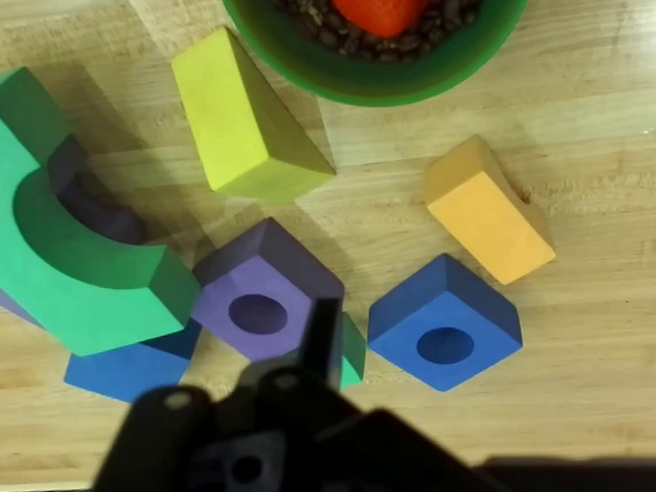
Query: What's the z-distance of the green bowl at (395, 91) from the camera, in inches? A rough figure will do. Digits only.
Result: 10
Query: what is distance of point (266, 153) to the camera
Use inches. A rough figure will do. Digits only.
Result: 11
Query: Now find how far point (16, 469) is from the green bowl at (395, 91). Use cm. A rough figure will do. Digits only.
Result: 59
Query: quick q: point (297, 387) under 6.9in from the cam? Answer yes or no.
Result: Yes.
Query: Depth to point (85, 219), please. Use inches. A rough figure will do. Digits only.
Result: 14
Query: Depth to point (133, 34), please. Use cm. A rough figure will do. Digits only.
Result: 31
